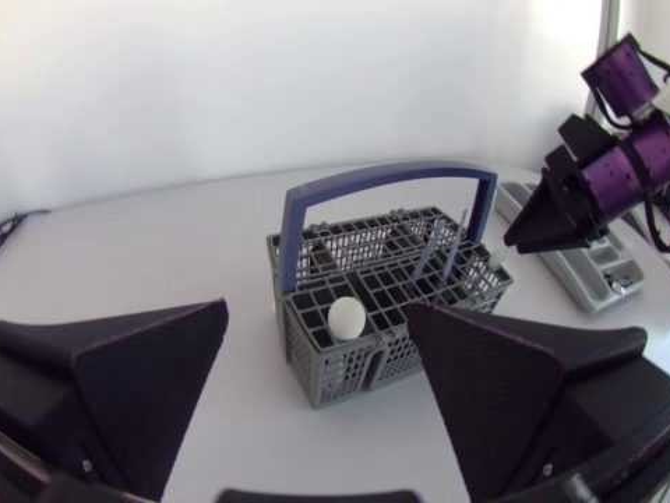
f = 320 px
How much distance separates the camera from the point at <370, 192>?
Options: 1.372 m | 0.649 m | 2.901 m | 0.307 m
0.649 m
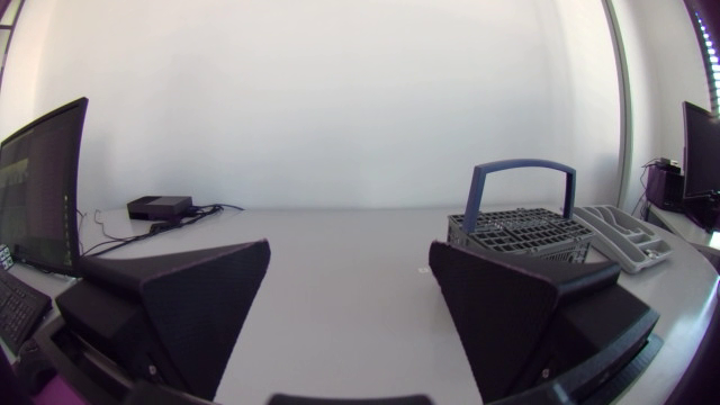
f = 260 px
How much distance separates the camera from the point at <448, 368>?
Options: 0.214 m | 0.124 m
0.214 m
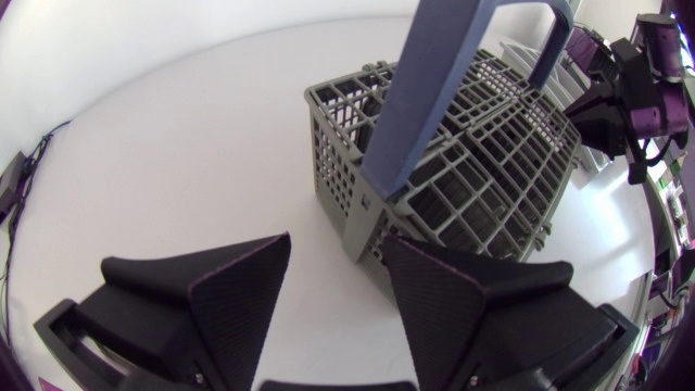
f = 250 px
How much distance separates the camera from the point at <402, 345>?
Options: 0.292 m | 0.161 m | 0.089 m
0.161 m
